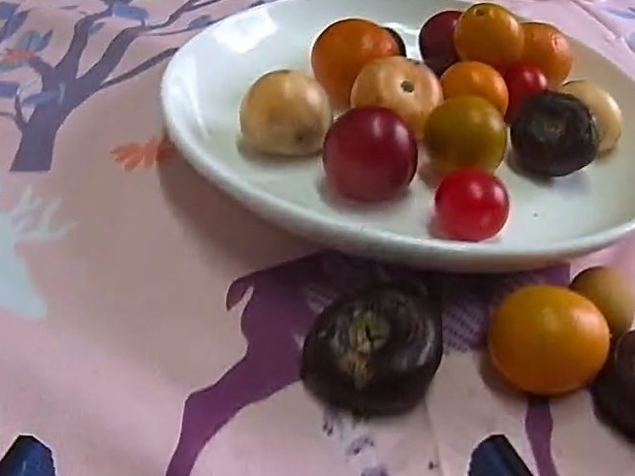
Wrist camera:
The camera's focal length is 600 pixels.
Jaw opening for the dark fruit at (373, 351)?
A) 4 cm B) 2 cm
A
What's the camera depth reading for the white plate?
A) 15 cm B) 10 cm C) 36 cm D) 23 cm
D
